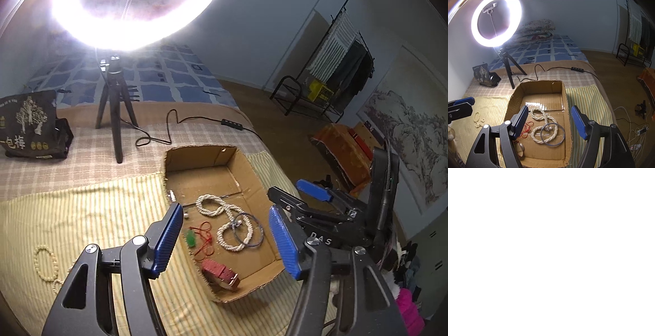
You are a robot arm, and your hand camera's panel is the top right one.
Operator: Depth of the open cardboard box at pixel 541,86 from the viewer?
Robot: approximately 292 millimeters
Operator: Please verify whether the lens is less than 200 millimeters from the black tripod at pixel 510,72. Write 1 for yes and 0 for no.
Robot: 0
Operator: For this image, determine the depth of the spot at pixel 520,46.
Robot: approximately 924 millimeters
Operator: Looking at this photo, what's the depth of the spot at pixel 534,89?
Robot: approximately 301 millimeters
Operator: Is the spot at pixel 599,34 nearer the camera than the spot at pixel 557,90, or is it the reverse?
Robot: the spot at pixel 557,90
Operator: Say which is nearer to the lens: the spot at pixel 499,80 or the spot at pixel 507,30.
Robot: the spot at pixel 507,30
